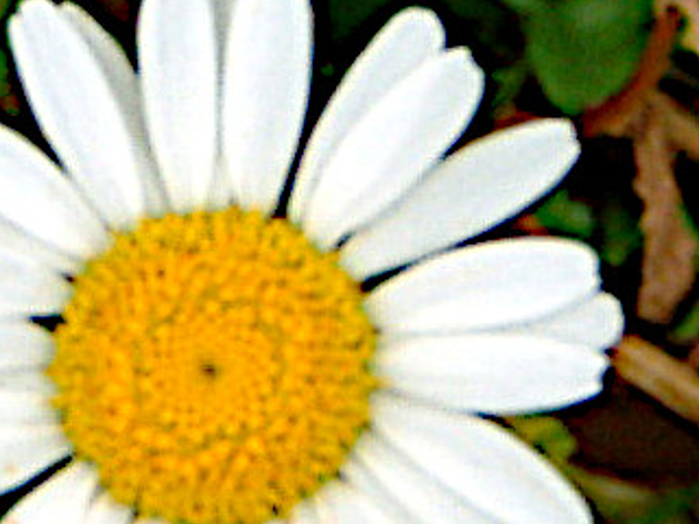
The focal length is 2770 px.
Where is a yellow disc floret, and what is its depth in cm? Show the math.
Pixel: (215, 367)
Opposite edges: (57, 394), (372, 341)
Size in the image = √((372 - 57)² + (394 - 341)²) = 319 px
True size ≈ 1.8 cm
Depth = focal length × true size / size in the image = 2770 × 1.8 / 319 = 15.6 cm
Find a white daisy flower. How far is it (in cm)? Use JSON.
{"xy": [221, 363], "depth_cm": 15.6}
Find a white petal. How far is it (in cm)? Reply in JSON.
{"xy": [265, 79], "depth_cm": 15.6}
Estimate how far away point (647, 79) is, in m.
0.189
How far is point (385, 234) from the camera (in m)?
0.158
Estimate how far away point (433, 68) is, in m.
0.153
